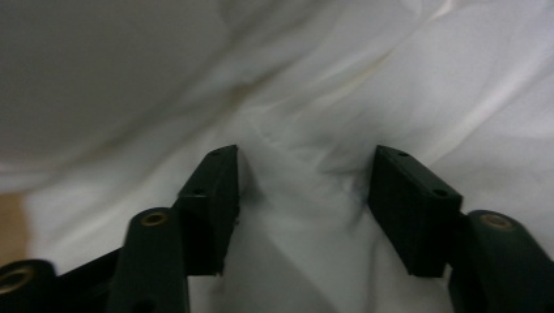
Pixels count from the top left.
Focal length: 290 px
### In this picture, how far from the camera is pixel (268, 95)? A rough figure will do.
Close to 14 cm.

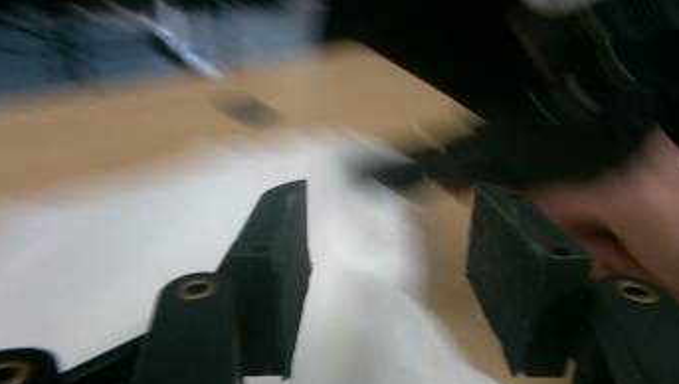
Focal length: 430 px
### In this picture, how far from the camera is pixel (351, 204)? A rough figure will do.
Close to 35 cm.

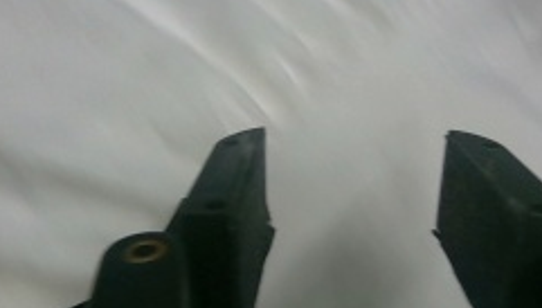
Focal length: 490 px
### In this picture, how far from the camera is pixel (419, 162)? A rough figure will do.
Close to 19 cm.

